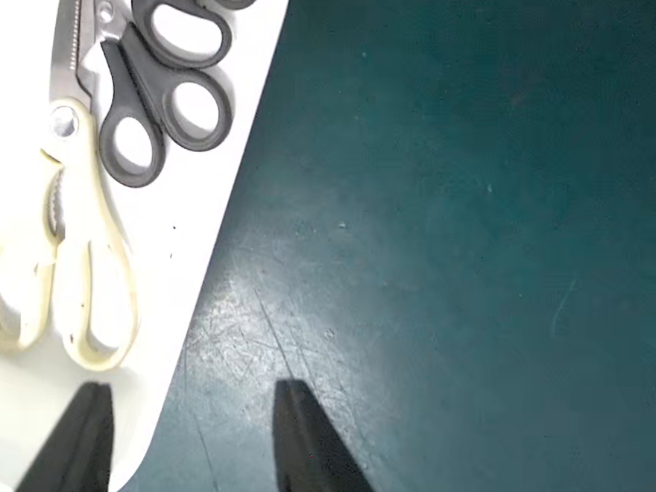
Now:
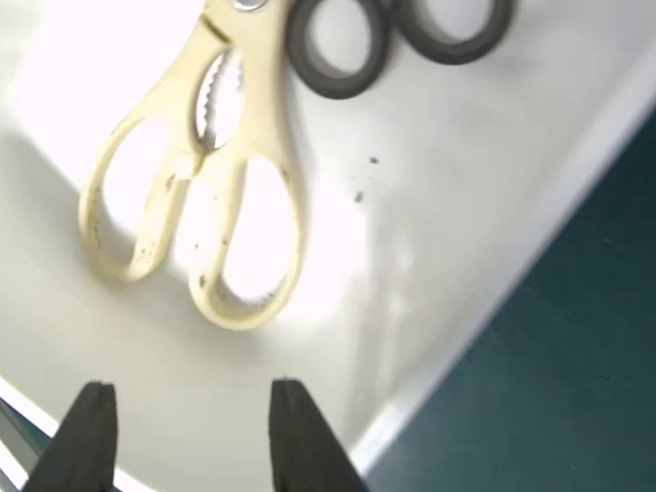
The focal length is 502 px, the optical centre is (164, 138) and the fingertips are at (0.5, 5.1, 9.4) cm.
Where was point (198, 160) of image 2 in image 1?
[54, 248]
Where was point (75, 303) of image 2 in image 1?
out of view
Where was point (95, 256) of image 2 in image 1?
out of view
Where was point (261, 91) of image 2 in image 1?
[88, 192]
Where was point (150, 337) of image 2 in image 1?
[42, 390]
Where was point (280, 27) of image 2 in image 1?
[92, 147]
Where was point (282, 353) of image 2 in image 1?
[143, 378]
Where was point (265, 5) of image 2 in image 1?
[78, 134]
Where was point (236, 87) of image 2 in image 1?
[72, 192]
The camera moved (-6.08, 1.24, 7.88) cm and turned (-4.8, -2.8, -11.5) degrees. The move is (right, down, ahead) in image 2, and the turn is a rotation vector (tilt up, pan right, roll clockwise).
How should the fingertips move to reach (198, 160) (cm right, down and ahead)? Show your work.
Match in image 1: (54, 248)
Lens distortion: small
Corrected for the turn = (54, 248) rotated by (4.8, 2.8, 11.5) degrees = (66, 183)
Parallax in x = 66 - 198 = -132 px
Pixels from centre = 66 - 164 = -98 px
Depth = (focal length × move right - pixels from centre × move ahead) / parallax = (502 × (-6.08) - (-98) × 7.88) / (-132) = (-3052.16 - (-772.24)) / (-132) = -2279.92 / (-132) = 17.3 cm
Right of the camera = (x - centre x) × depth / focal length = (198 - 164) × 17.3 / 502 = 1.2 cm
Down from the camera = (y - centre y) × depth / focal length = (160 - 138) × 17.3 / 502 = 0.8 cm
Offset = (right, down, depth) - fingertips = (1.2, 0.8, 17.3) - (0.5, 5.1, 9.4) = (0.7, -4.3, 7.9) cm
Is that point where the fingertips would close? no
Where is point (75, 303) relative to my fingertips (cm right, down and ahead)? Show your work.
Match in image 1: out of view, so can't triangulate
Depth ≈ 18.1 cm
Right of the camera ≈ -3.2 cm
Down from the camera ≈ 5.5 cm
Offset = (right, down, depth) - fingertips = (-3.2, 5.5, 18.1) - (0.5, 5.1, 9.4) = (-3.7, 0.4, 8.7) cm
Is that point where the fingertips would close? no
